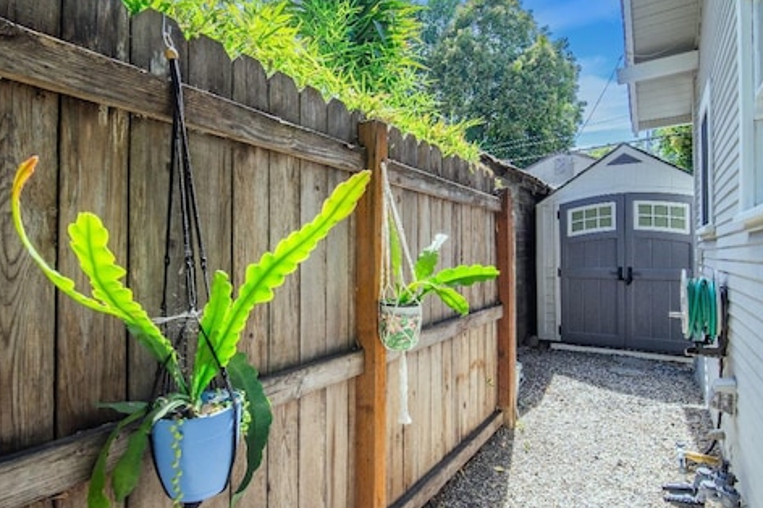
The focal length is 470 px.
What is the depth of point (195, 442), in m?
0.938
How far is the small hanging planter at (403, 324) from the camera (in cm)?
185.1
